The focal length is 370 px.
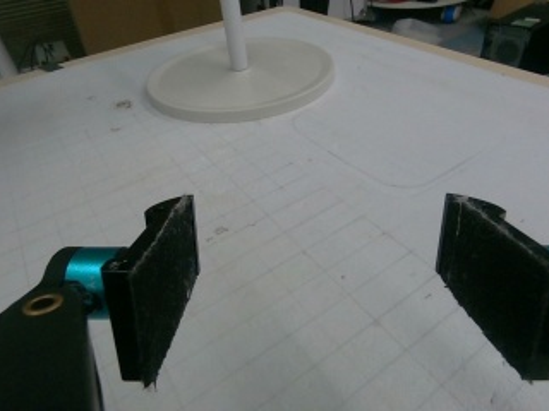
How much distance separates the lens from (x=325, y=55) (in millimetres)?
424

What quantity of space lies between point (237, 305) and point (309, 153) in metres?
0.147

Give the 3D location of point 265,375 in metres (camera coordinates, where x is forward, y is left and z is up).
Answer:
(0.167, 0.004, -0.076)

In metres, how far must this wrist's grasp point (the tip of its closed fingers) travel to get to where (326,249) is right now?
0.111

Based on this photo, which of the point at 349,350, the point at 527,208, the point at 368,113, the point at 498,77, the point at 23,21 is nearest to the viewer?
the point at 349,350

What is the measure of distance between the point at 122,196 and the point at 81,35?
72.75 inches

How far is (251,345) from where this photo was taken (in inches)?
7.02

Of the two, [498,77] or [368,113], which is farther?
[498,77]

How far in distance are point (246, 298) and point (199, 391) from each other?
50mm

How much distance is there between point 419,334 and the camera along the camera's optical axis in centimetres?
17.4

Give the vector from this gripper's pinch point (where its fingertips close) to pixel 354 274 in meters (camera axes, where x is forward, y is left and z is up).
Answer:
(0.092, -0.033, -0.032)

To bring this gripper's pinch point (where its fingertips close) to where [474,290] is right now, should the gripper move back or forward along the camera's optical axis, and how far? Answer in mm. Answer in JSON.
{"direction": "back", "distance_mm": 26}

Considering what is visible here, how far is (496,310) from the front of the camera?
0.256 feet

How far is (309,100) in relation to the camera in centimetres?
36.2

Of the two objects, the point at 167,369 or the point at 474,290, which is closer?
the point at 474,290

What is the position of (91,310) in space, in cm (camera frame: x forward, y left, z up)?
(7.2, 3.5, -2.0)

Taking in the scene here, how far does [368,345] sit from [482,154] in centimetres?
18.4

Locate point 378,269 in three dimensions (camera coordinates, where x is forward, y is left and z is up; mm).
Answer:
(205, -57, -35)

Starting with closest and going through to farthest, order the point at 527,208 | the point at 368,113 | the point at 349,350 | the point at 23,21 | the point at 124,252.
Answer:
the point at 124,252 → the point at 349,350 → the point at 527,208 → the point at 368,113 → the point at 23,21

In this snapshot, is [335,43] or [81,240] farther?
[335,43]

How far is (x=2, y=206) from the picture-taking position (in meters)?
0.280

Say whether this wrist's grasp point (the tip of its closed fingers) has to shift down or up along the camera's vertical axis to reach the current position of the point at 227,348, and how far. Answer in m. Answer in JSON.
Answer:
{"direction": "down", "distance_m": 0.062}

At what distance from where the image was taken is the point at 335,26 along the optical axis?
548mm

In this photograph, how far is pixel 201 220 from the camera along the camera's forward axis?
24.9 cm

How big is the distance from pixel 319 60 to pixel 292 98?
93 millimetres

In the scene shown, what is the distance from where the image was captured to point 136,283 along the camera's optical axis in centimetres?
6.7

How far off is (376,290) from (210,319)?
0.088 meters
